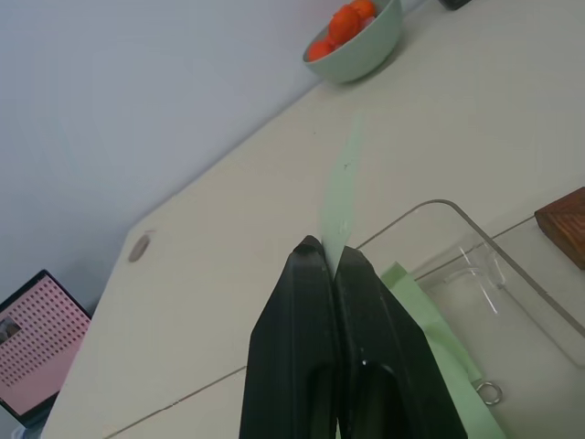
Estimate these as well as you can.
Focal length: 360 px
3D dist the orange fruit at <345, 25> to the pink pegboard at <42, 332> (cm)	80.7
